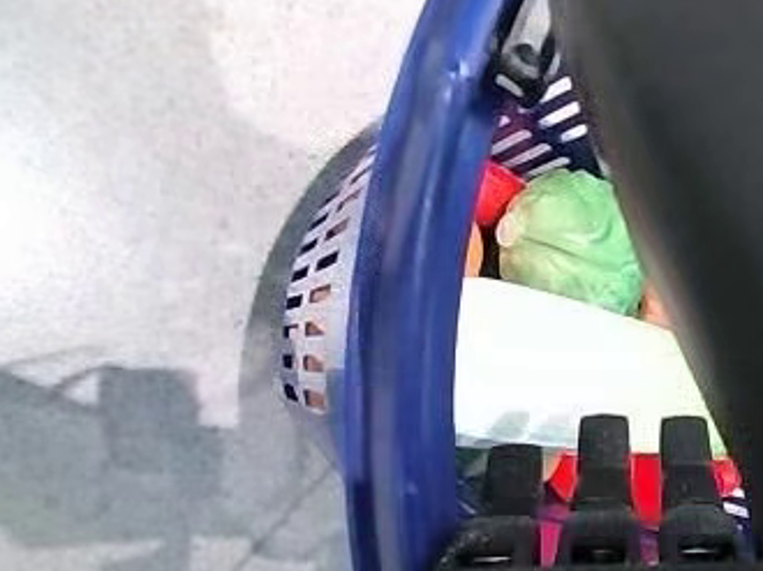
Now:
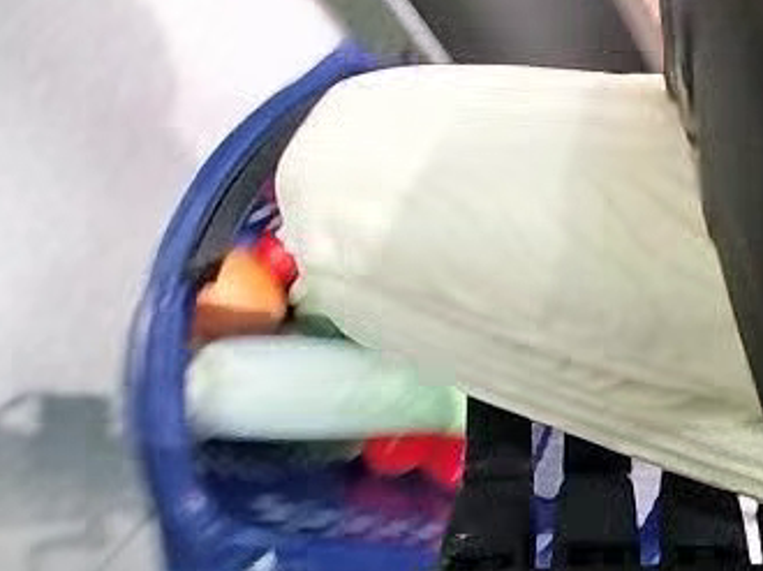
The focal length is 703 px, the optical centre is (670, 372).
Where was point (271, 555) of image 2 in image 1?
out of view
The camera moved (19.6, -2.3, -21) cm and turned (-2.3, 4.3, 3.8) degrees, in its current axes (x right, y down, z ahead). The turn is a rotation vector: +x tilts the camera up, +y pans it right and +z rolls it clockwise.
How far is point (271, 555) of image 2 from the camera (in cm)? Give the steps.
In image 1: out of view, so can't triangulate
Depth by eye ≈ 40.4 cm
